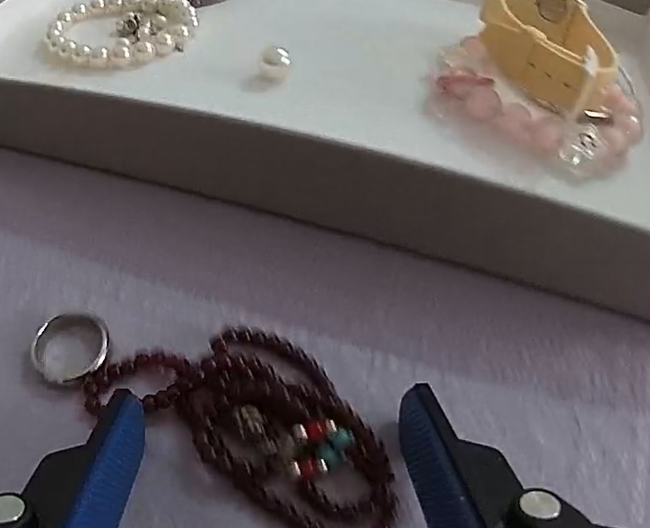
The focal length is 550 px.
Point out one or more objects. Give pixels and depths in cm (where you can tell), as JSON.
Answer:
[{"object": "tray", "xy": [320, 207], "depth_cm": 15.3}, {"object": "silver ring", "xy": [69, 350]}, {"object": "dark red bead necklace", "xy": [293, 440]}]

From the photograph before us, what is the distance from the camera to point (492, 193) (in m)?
0.13

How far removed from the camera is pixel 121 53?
206 millimetres

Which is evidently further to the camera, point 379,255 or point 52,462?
point 379,255

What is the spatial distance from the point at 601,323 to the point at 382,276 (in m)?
0.07

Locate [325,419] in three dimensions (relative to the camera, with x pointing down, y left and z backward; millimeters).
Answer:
(34, -1, -118)

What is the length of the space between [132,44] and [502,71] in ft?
0.50

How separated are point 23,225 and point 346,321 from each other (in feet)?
0.34

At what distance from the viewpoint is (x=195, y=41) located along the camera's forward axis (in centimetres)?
22.5

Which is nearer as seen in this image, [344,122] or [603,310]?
[603,310]

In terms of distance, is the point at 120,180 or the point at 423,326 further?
the point at 120,180

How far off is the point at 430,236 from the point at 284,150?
4.5 centimetres

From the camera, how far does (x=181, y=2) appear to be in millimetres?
233

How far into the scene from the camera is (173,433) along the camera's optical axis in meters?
0.12

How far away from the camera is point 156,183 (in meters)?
0.17

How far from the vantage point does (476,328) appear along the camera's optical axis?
5.70 inches

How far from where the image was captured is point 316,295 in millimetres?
148

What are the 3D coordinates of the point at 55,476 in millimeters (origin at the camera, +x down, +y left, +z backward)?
(36, 45, -80)
